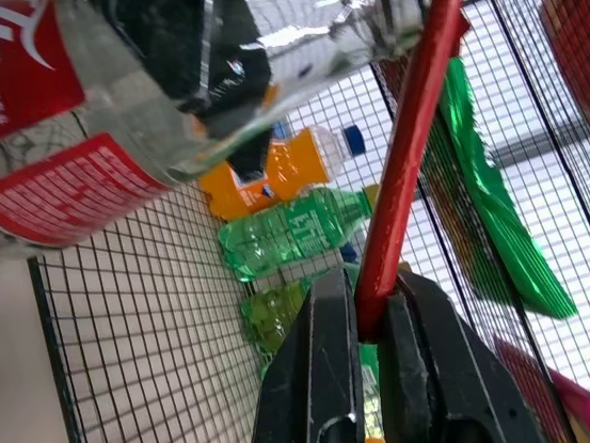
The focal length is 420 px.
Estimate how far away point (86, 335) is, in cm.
20.5
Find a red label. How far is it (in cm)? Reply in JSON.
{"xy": [65, 195], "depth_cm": 9.4}
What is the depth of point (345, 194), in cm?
40.8
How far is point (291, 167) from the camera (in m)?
0.406
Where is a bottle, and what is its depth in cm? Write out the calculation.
Location: (304, 160)
Endpoints: (209, 202), (360, 135)
Size in pixels = sqrt((360 - 209)**2 + (202 - 135)**2) = 165 px
Physical size ~ 16.6 cm
Distance from the camera = focal length * physical size / size in pixels = 420 * 16.6 / 165 = 42.3 cm
